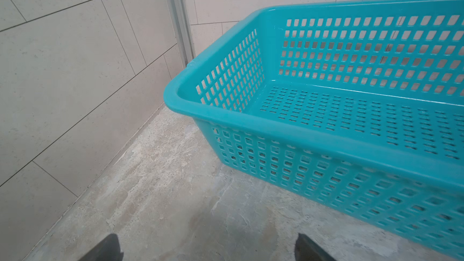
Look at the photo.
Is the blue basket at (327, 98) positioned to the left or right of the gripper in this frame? right
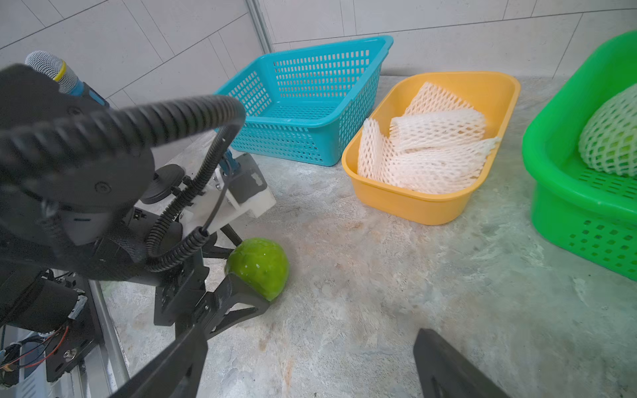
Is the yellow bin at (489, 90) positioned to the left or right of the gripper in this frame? right
